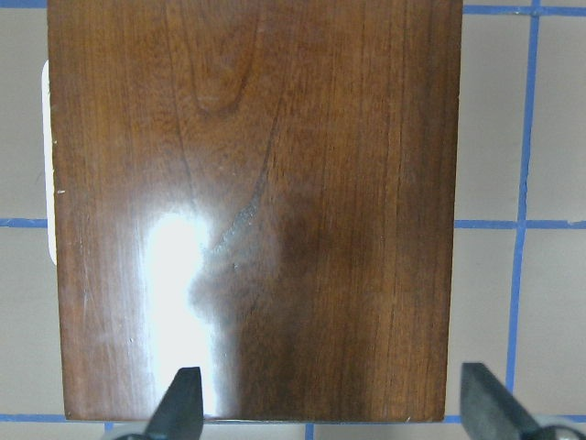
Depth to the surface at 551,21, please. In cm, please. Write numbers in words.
Forty-seven centimetres
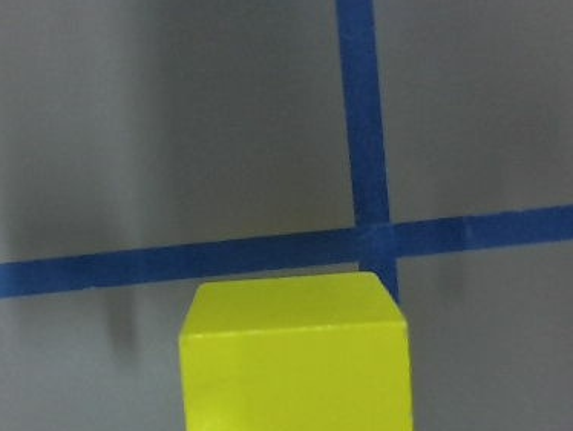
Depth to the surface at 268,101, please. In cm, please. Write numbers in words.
Nineteen centimetres
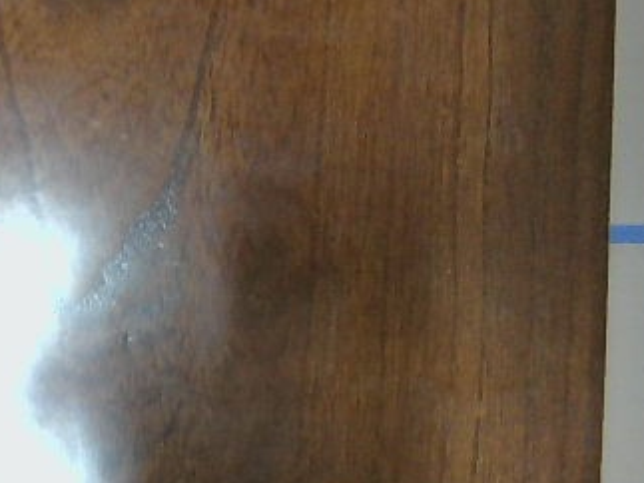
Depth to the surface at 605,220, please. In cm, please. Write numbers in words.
Twenty-eight centimetres
